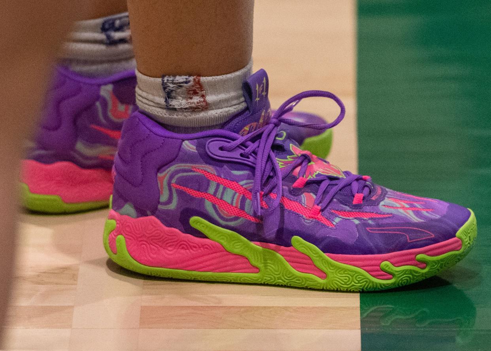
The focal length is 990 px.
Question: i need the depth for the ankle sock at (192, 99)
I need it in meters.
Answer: Maybe 0.833 meters.

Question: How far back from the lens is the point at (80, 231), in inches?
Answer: It's roughly 38.0 inches from the lens.

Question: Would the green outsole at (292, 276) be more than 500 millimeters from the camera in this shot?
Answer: Yes.

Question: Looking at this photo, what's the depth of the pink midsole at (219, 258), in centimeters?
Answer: Depth: 86.0 centimeters.

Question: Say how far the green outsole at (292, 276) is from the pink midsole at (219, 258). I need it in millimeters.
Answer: approx 65 millimeters

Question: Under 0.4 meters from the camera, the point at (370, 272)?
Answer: No.

